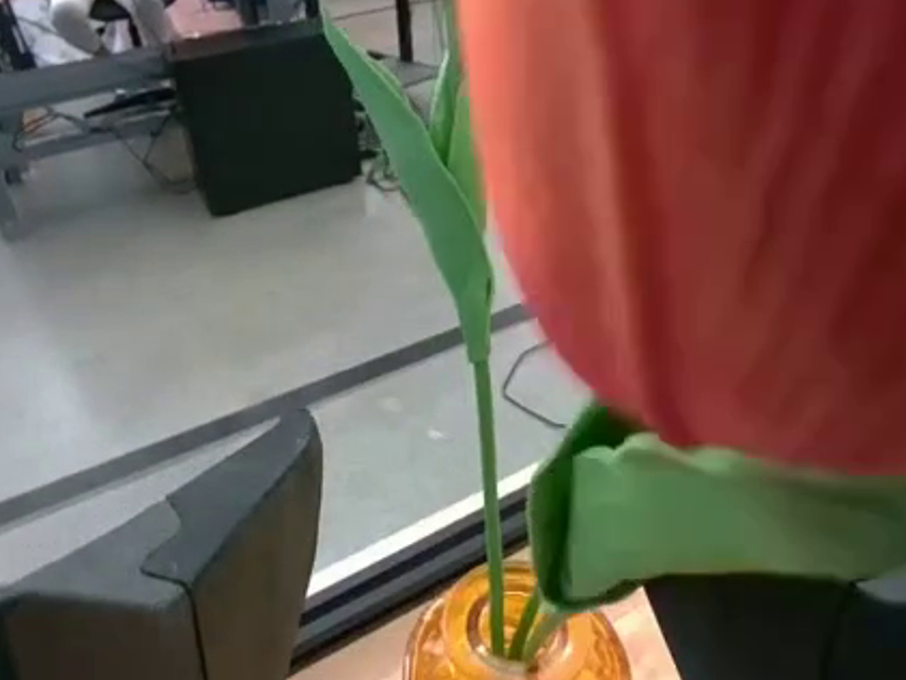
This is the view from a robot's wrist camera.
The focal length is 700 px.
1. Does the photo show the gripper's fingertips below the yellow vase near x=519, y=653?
No.
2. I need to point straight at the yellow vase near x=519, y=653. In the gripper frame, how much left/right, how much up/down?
Right 0.9 in, down 4.4 in.
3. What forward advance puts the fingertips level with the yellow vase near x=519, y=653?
Approx. 2.7 in.
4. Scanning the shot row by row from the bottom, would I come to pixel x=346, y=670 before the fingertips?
Yes.
